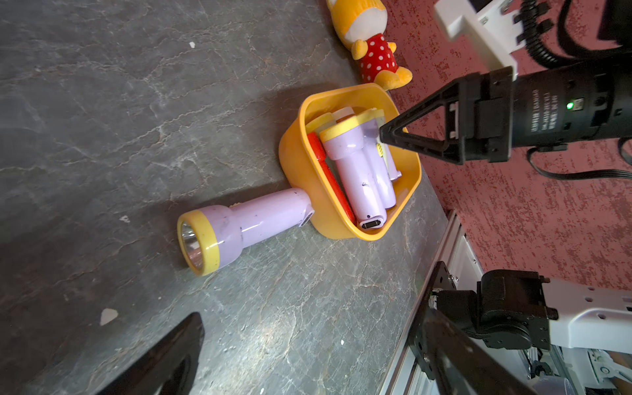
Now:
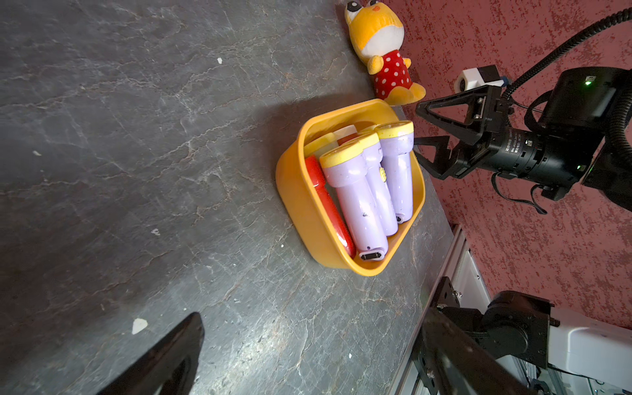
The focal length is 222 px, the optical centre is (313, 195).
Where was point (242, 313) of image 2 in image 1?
[224, 301]
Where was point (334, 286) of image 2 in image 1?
[323, 272]
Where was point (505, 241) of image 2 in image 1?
[500, 223]
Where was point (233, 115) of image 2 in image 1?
[209, 100]
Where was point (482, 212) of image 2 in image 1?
[475, 196]
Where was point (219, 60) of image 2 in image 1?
[192, 44]
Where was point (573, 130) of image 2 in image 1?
moved
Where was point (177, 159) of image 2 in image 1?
[148, 145]
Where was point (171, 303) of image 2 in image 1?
[143, 292]
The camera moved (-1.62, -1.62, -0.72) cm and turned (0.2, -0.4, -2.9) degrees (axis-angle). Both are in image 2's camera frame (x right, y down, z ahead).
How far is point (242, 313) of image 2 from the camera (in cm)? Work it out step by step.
In image 1: (224, 301)
Lens distortion: small, but non-square pixels can throw off triangulation
Estimated depth: about 19.5 cm
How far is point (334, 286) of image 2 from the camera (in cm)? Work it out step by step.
In image 1: (323, 272)
Lens distortion: small
Without the rotation = (323, 272) rotated by (-0.2, 0.4, 2.9) degrees = (321, 273)
Shift in x = 321 - 334 = -13 px
Pixels from centre = 321 - 313 = 8 px
Depth = (focal length * move right - pixels from centre * move ahead) / shift = (222 * (-1.62) - 8 * (-0.72)) / (-13) = (-359.64 - (-5.76)) / (-13) = -353.88 / (-13) = 27.2 cm
